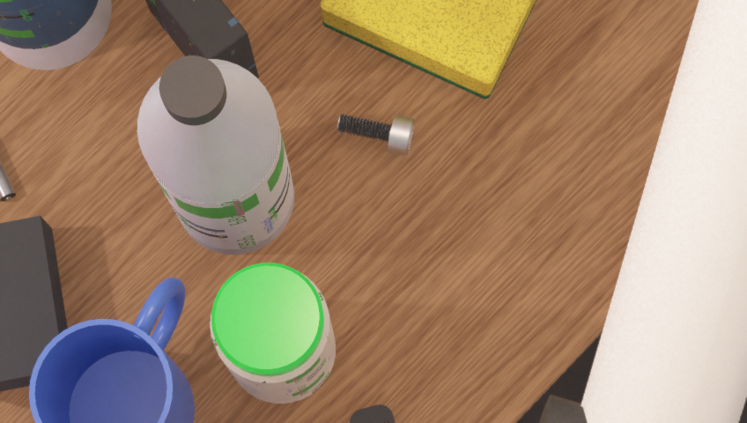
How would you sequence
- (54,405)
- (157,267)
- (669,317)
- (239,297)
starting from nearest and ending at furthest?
(669,317) → (239,297) → (54,405) → (157,267)

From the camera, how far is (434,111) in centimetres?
101.3

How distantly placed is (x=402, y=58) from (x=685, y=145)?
0.466m

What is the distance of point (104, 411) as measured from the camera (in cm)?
97.2

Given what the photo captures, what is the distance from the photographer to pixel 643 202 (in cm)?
57.9

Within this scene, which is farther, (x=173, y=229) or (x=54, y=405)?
(x=173, y=229)

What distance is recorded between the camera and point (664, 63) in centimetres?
101.8

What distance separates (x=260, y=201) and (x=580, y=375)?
0.915m

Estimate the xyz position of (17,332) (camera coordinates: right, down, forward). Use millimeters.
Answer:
(-198, 67, 953)

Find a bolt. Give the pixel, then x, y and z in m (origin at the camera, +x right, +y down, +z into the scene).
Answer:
(380, 131), at (0.004, -0.046, 0.994)

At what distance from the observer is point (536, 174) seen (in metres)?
1.004

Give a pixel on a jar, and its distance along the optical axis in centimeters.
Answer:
(273,332), 86.5 centimeters

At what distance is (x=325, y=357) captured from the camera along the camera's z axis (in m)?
0.910

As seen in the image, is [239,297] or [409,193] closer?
[239,297]

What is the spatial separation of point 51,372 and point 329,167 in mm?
207

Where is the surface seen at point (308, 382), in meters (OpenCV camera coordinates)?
(-0.035, 0.092, 0.925)

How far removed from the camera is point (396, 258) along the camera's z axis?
3.261 feet

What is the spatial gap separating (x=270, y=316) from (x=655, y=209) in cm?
33.6

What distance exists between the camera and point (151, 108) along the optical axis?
2.749 feet
